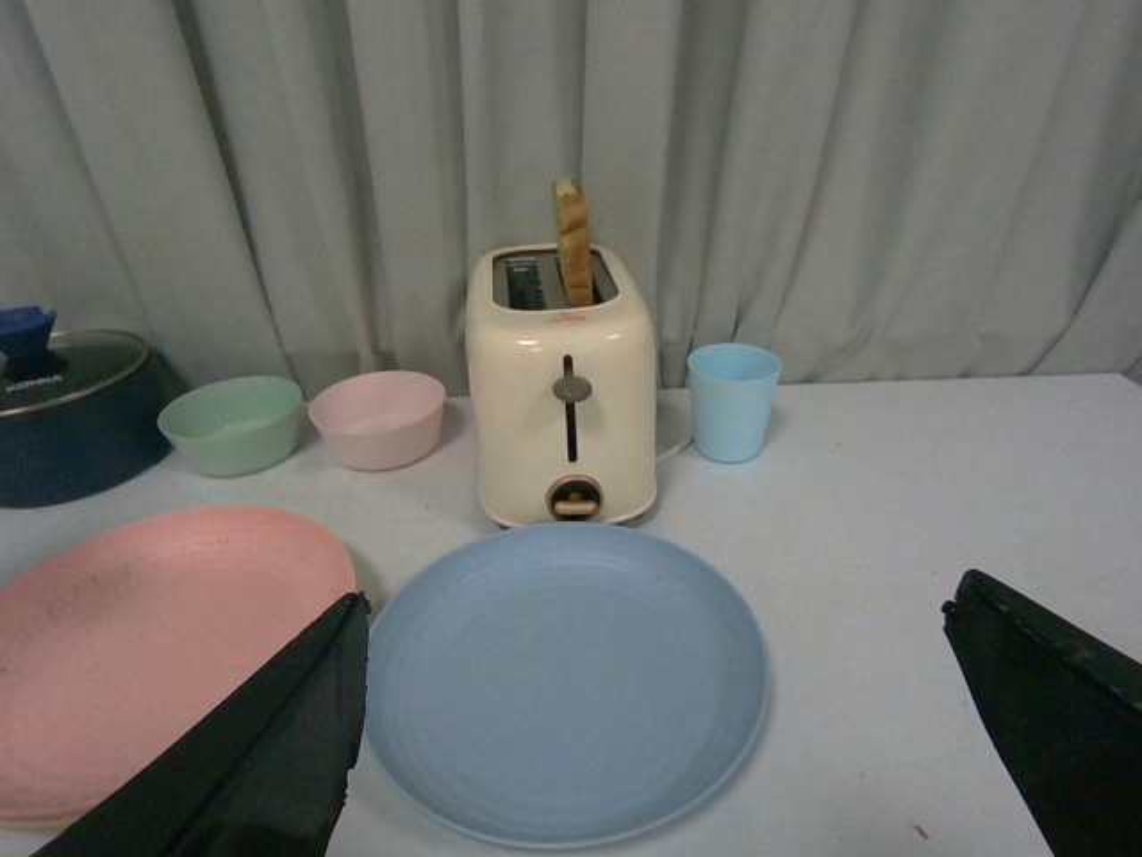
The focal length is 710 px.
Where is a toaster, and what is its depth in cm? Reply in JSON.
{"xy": [561, 374], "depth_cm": 45.2}
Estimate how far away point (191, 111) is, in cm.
55.3
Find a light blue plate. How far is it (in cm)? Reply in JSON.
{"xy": [568, 677], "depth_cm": 40.7}
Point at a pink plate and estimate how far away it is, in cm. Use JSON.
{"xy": [136, 629], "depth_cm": 44.4}
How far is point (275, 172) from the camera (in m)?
0.589
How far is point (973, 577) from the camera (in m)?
0.093
